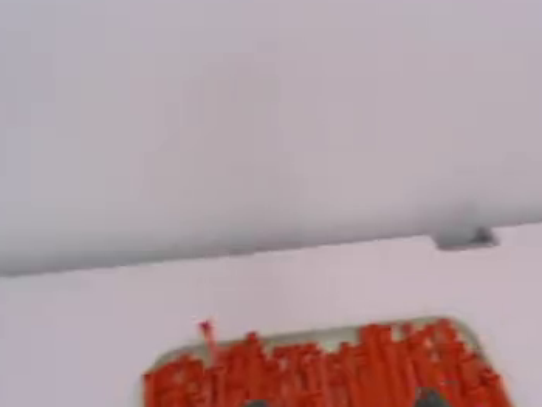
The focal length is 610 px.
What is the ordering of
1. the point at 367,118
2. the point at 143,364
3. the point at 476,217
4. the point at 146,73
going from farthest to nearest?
the point at 476,217 > the point at 367,118 > the point at 146,73 > the point at 143,364

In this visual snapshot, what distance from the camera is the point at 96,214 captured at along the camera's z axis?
0.586 meters

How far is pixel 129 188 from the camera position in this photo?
0.575 metres

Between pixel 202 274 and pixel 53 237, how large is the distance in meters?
0.145

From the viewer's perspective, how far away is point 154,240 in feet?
1.993

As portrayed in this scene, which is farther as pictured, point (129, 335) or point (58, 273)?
point (58, 273)

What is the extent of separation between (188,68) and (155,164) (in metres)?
0.096

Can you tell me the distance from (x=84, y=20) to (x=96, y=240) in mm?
209

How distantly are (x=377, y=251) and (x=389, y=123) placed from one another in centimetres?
12.7

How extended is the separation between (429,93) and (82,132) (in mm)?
313

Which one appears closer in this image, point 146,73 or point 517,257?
point 146,73

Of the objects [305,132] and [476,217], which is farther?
[476,217]

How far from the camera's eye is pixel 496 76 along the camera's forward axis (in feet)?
1.813

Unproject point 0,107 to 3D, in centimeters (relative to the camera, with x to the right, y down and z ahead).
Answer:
(-22.1, -7.9, 52.6)

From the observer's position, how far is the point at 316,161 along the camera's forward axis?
0.581 meters

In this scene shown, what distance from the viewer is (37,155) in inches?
21.68

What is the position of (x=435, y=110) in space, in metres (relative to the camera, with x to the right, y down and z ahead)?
(0.158, -0.089, 0.565)

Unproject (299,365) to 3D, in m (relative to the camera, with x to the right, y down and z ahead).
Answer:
(0.023, 0.125, 0.464)

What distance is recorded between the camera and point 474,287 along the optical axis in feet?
1.780

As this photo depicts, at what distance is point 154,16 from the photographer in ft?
1.636

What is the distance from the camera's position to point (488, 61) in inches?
21.42

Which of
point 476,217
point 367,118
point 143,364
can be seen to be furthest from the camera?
point 476,217

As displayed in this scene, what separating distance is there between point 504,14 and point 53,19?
1.244 feet
